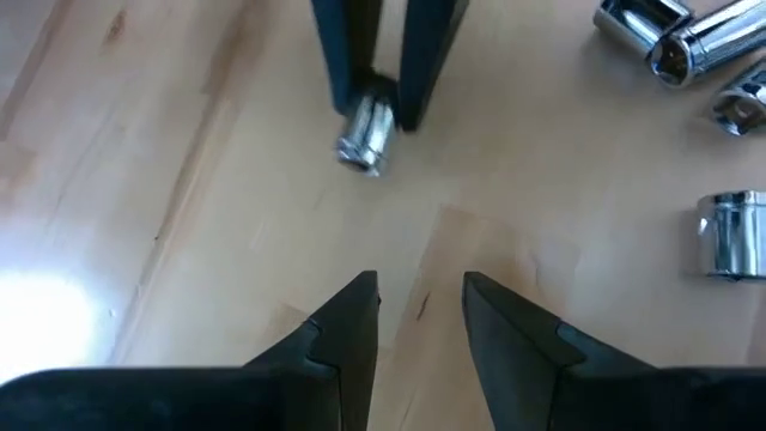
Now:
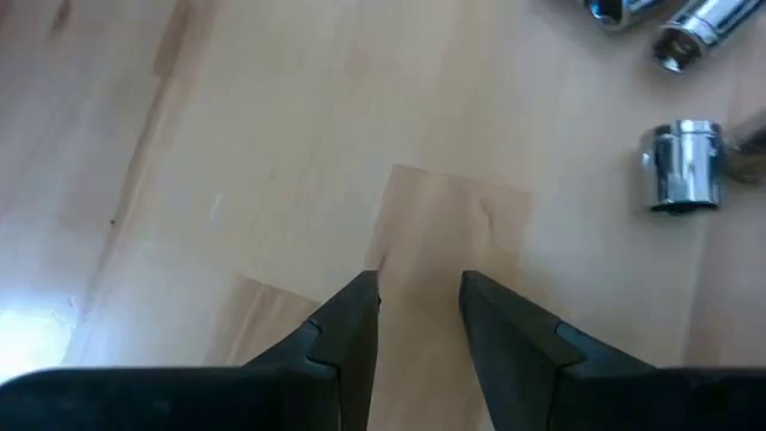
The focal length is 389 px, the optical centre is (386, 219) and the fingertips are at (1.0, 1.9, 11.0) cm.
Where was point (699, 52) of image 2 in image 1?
[762, 116]
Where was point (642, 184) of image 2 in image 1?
[697, 248]
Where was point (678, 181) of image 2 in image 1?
[737, 252]
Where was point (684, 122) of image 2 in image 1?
[747, 193]
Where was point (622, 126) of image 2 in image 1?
[678, 188]
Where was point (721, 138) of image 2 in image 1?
out of view
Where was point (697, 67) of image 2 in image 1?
[759, 132]
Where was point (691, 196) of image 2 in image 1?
[751, 270]
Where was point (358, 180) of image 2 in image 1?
[405, 216]
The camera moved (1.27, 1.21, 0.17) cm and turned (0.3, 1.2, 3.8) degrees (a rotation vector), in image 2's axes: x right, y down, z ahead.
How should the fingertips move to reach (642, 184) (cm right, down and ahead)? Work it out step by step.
In image 1: (697, 248)
Lens distortion: small
With the camera's turn undone = (697, 248) rotated by (-0.3, -1.2, -3.8) degrees = (685, 229)
Disparity in y = 229 - 184 = 45 px
Pixels from centre = 229 - 219 = 10 px
Depth = (focal length · move down - pixels from centre · move ahead) / disparity = (389 · 1.21 - 10 · 0.17) / 45 = (470.69 - 1.7) / 45 = 468.99 / 45 = 10.4 cm
Right of the camera = (x - centre x) · depth / focal length = (642 - 386) · 10.4 / 389 = 6.8 cm
Down from the camera = (y - centre y) · depth / focal length = (184 - 219) · 10.4 / 389 = -0.9 cm
Offset = (right, down, depth) - fingertips = (6.8, -0.9, 10.4) - (1.0, 1.9, 11.0) = (5.8, -2.8, -0.6) cm
Between the fingers? no
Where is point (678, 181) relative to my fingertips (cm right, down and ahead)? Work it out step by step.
In image 1: (737, 252)
Lens distortion: small
With the camera's turn undone = (737, 252) rotated by (-0.3, -1.2, -3.8) degrees = (724, 231)
Disparity in y = 231 - 181 = 50 px
Pixels from centre = 231 - 219 = 12 px
Depth = (focal length · move down - pixels from centre · move ahead) / disparity = (389 · 1.21 - 12 · 0.17) / 50 = (470.69 - 2.04) / 50 = 468.65 / 50 = 9.4 cm
Right of the camera = (x - centre x) · depth / focal length = (678 - 386) · 9.4 / 389 = 7.1 cm
Down from the camera = (y - centre y) · depth / focal length = (181 - 219) · 9.4 / 389 = -0.9 cm
Offset = (right, down, depth) - fingertips = (7.1, -0.9, 9.4) - (1.0, 1.9, 11.0) = (6.1, -2.8, -1.6) cm
Between the fingers? no
